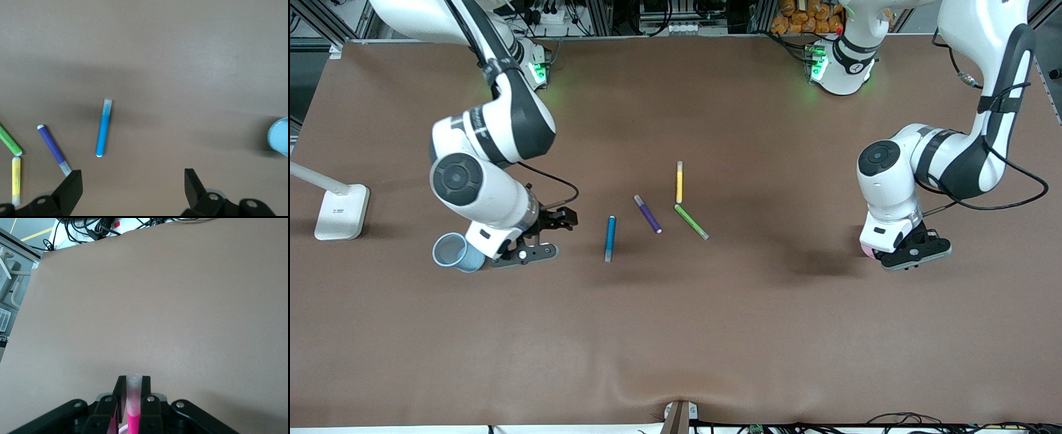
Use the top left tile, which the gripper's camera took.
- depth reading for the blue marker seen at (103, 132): 37.1 cm.
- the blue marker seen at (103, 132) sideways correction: 7.6 cm left.
